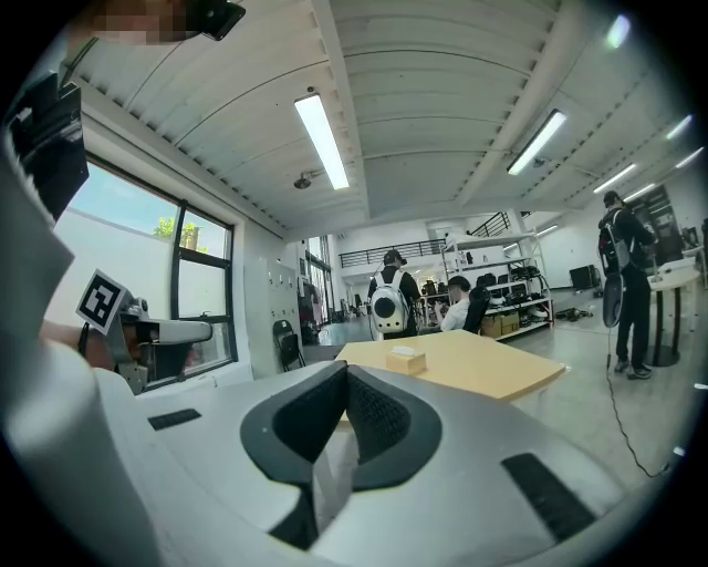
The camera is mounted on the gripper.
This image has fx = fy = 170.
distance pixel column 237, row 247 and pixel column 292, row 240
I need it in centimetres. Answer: From pixel column 237, row 247 to pixel column 292, row 240 it is 129.1 centimetres.
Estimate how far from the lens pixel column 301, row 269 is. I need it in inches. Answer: The depth of pixel column 301, row 269 is 161.6 inches.
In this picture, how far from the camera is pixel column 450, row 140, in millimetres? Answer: The z-distance from the camera to pixel column 450, row 140 is 1484 millimetres.
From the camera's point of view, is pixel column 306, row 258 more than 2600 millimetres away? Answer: yes
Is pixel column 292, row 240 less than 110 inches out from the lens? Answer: no
